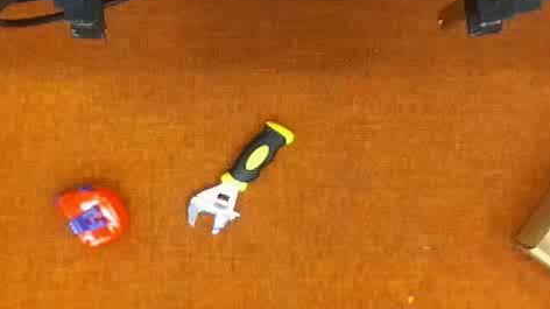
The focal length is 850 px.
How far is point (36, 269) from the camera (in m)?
0.838
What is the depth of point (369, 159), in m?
0.833
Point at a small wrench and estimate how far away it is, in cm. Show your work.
Location: (212, 202)
Edges: (209, 212), (290, 131)
Span in the image = √((290 − 209)² + (212 − 131)²) = 115 px
Real span ≈ 10.8 cm
Depth = focal length × real span / span in the image = 850 × 10.8 / 115 = 79.8 cm
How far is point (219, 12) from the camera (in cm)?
80.2
